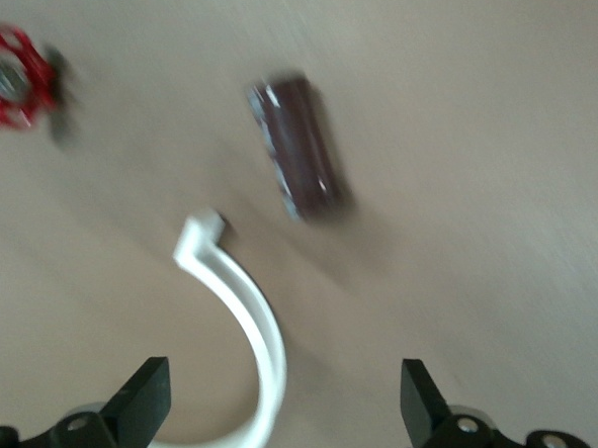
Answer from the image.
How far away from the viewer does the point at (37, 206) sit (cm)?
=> 24.6 cm.
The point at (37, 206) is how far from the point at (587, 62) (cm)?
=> 30.3 cm.
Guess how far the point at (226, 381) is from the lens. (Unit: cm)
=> 24.3 cm.
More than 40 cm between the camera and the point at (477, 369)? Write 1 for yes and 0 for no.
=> 0
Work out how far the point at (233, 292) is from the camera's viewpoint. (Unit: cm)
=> 20.1 cm.
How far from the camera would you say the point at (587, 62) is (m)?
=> 0.166 m.
